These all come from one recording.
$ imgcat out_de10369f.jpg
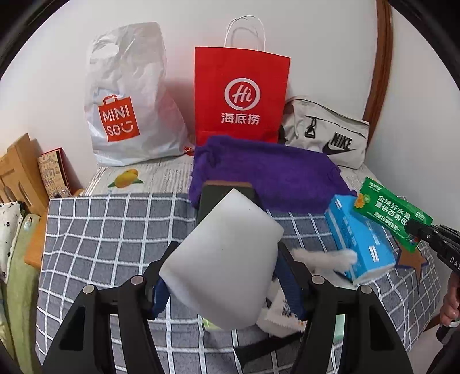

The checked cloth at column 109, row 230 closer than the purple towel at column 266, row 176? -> Yes
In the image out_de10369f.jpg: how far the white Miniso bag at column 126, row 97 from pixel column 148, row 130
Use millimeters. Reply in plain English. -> The Euclidean distance from the white Miniso bag at column 126, row 97 to pixel column 148, row 130 measures 88 mm.
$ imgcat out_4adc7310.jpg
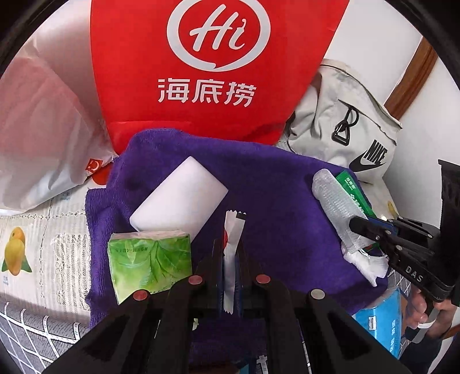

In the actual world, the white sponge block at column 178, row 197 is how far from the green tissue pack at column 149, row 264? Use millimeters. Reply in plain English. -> The 3D distance between the white sponge block at column 178, row 197 and the green tissue pack at column 149, row 264 comes to 60 mm.
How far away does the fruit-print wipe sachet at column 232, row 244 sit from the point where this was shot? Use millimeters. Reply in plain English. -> The distance from the camera to the fruit-print wipe sachet at column 232, row 244 is 110 mm.
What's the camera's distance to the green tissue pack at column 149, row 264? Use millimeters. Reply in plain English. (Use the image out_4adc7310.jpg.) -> The depth at the green tissue pack at column 149, row 264 is 94 mm.
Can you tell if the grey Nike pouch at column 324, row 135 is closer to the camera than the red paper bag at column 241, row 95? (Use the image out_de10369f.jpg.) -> No
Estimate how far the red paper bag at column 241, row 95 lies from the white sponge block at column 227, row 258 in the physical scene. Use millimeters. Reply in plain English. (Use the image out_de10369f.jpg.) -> A string stretched from the white sponge block at column 227, row 258 to the red paper bag at column 241, row 95 would measure 401 mm.
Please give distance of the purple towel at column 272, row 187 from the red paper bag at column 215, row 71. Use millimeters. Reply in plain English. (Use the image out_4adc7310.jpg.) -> Measured in 3D, the distance from the purple towel at column 272, row 187 to the red paper bag at column 215, row 71 is 150 mm.
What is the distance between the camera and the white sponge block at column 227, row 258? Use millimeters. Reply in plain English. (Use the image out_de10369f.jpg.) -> The white sponge block at column 227, row 258 sits 85 mm from the camera.
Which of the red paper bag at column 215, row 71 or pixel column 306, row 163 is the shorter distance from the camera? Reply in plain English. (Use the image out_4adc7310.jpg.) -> In the depth comparison of the red paper bag at column 215, row 71 and pixel column 306, row 163, the closer one is the red paper bag at column 215, row 71.
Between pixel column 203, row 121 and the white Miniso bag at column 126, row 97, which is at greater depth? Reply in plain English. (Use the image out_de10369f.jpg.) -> Of the two, pixel column 203, row 121 and the white Miniso bag at column 126, row 97, the farther is pixel column 203, row 121.
